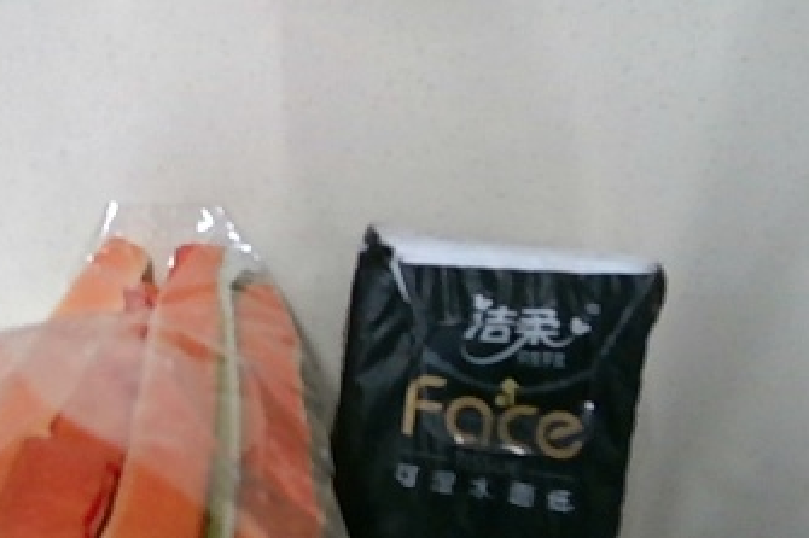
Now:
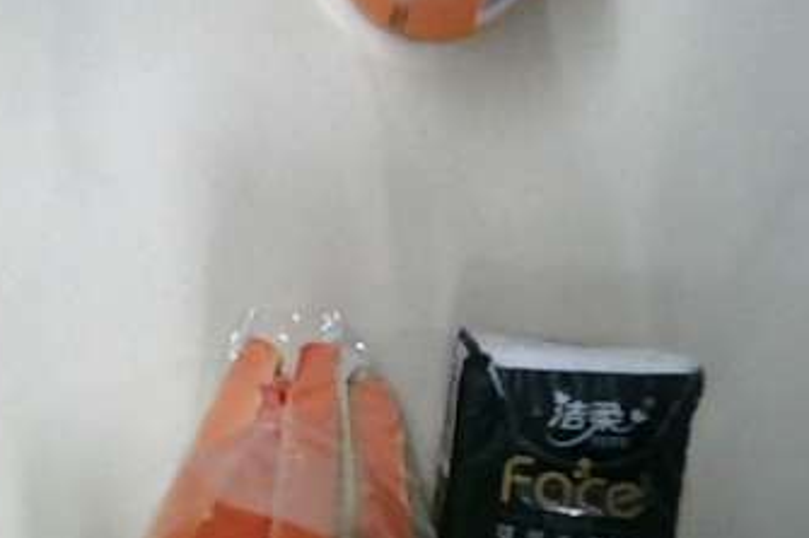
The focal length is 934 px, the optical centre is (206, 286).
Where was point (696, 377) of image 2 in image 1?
[655, 279]
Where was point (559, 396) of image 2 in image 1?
[478, 301]
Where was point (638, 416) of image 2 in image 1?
[579, 326]
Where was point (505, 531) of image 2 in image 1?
[407, 473]
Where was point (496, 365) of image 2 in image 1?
[399, 260]
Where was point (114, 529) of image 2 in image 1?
out of view
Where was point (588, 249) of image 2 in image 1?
[528, 133]
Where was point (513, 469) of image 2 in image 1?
[418, 393]
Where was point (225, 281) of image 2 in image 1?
[84, 167]
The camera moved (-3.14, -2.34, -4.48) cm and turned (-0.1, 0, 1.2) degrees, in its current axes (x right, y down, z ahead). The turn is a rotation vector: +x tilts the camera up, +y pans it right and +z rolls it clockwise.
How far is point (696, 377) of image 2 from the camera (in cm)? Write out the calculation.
In image 1: (655, 279)
Lens distortion: small
Without the rotation = (655, 279) rotated by (0.1, 0, -1.2) degrees = (655, 268)
Parallax in y = 268 - 377 = -109 px
Pixels from centre = 268 - 286 = -18 px
Depth = (focal length · move down - pixels from centre · move ahead) / parallax = (934 · (-2.34) - (-18) · (-4.48)) / (-109) = (-2185.56 - 80.64) / (-109) = -2266.2 / (-109) = 20.8 cm
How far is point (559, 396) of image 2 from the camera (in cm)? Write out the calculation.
In image 1: (478, 301)
Lens distortion: small
Without the rotation = (478, 301) rotated by (0.1, 0, -1.2) degrees = (478, 294)
Parallax in y = 294 - 396 = -102 px
Pixels from centre = 294 - 286 = 8 px
Depth = (focal length · move down - pixels from centre · move ahead) / parallax = (934 · (-2.34) - 8 · (-4.48)) / (-102) = (-2185.56 - (-35.84)) / (-102) = -2149.72 / (-102) = 21.1 cm
